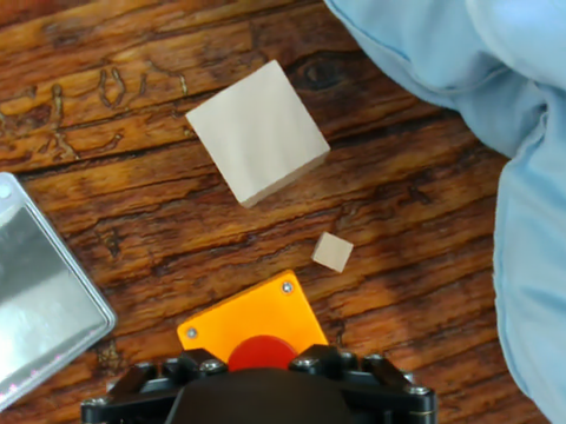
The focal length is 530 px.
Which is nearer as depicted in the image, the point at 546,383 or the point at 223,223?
the point at 546,383

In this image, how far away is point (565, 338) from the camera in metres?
0.276

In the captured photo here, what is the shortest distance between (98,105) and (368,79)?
0.597 ft

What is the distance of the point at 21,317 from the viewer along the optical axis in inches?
13.38

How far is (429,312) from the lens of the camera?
1.154 feet

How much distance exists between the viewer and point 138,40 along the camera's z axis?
0.359m

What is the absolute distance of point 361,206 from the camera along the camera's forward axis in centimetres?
35.4

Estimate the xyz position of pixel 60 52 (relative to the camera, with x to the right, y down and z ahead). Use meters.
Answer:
(-0.151, -0.108, 0.359)

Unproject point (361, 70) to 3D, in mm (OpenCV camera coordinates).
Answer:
(52, -94, 357)

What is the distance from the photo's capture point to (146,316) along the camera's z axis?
13.85 inches

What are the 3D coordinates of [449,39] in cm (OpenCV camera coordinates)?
(8.6, -8.9, 28.0)

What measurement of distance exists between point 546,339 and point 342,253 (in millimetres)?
119

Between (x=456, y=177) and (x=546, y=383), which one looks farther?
(x=456, y=177)

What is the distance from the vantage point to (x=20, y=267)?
34.1 cm

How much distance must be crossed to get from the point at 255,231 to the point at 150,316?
0.296 ft

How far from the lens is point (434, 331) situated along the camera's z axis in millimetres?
351

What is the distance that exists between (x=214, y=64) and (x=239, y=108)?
0.259ft

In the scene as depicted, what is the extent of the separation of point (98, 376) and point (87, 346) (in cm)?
2.5

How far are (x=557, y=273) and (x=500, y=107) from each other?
99mm

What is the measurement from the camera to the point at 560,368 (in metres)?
0.281

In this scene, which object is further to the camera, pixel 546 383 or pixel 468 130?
pixel 468 130
